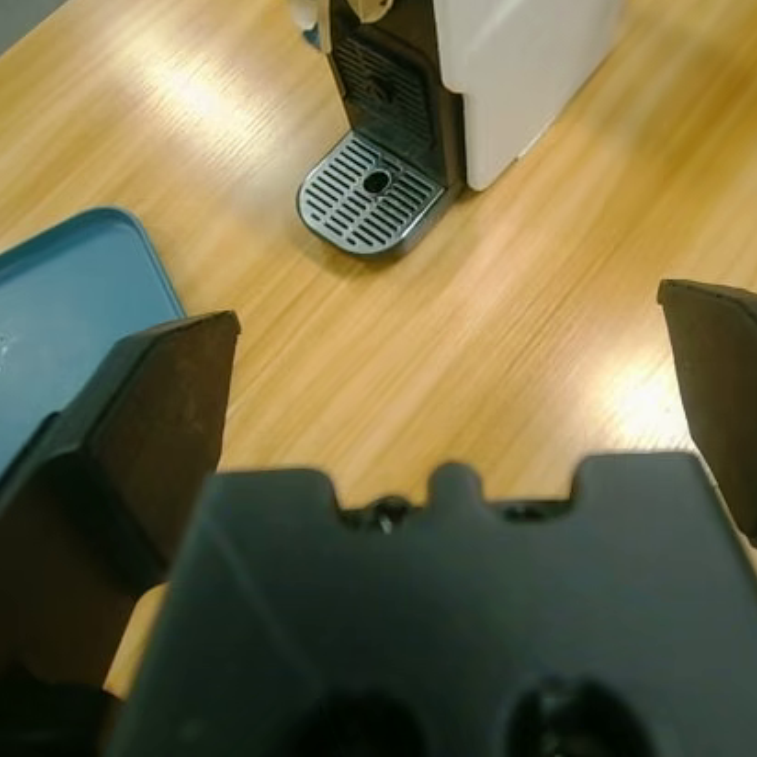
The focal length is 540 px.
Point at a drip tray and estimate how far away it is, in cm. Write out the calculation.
Pixel: (366, 201)
Endpoints: (314, 168), (420, 235)
Size in pixels = √((420 − 314)² + (235 − 168)²) = 125 px
Actual size ≈ 8.7 cm
Depth = focal length × actual size / size in pixels = 540 × 8.7 / 125 = 37.6 cm
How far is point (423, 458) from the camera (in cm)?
32.4
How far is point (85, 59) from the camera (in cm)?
44.9
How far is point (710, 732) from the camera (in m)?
0.038
